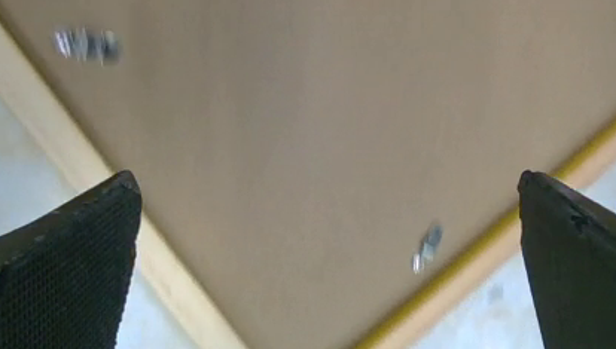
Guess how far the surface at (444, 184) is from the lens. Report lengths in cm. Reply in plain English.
The range from the camera to the surface at (444, 184) is 32.9 cm.

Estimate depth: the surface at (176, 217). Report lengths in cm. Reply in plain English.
The surface at (176, 217) sits 27.5 cm from the camera.

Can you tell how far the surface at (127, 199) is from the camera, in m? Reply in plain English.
The surface at (127, 199) sits 0.140 m from the camera.

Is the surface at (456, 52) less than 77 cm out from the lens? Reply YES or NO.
YES

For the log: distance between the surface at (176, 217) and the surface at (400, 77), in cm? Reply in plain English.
Taking depth into account, the surface at (176, 217) and the surface at (400, 77) are 12.1 cm apart.

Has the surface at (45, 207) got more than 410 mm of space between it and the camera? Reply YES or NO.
NO

